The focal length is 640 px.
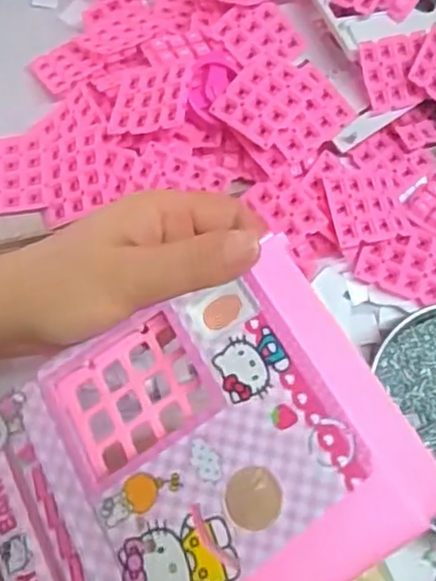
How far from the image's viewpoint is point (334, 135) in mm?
414

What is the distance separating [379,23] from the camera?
454mm

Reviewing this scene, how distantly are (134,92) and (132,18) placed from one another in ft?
0.302

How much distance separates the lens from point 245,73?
411 millimetres

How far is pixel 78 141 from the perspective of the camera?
412mm

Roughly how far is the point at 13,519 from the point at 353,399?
0.461ft

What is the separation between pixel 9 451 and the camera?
0.274 metres

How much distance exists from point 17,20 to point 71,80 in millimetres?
100

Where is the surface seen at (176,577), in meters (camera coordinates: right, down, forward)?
(-0.014, 0.101, 0.246)

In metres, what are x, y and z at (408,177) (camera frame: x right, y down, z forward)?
(0.138, -0.083, 0.449)

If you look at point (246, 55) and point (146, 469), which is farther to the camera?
point (246, 55)

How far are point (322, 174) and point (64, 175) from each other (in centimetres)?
17.2

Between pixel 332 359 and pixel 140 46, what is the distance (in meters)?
0.294

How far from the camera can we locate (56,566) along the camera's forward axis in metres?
0.258

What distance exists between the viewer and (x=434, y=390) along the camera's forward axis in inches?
15.80

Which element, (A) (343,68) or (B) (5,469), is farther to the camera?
(A) (343,68)

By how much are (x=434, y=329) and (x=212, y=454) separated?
0.214 meters

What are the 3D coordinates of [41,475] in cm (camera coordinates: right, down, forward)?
(-7.0, 7.1, 26.7)

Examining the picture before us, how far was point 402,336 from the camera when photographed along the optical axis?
1.335ft

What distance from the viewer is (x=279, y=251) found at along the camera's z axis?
283mm

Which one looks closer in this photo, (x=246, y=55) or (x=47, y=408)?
(x=47, y=408)
